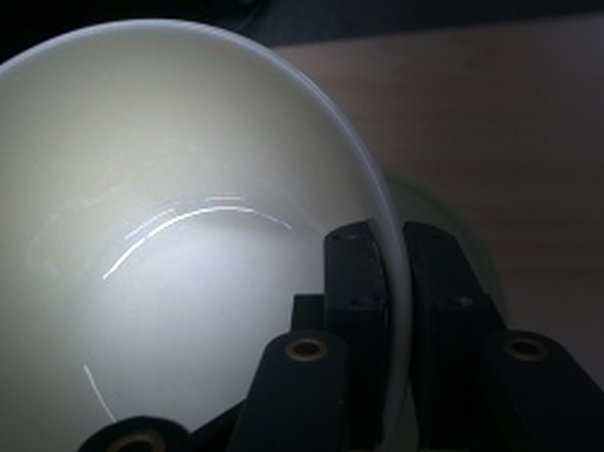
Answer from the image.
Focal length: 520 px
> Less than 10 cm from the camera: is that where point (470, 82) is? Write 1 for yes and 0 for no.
0
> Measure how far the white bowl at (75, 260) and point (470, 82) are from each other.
18.7 cm
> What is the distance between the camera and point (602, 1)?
104.6 cm
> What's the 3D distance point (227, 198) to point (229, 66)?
5.9 cm
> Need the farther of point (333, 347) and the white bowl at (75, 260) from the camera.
the white bowl at (75, 260)
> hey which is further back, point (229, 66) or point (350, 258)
point (229, 66)
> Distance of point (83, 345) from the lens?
17.0 cm
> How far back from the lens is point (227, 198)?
17.1 cm
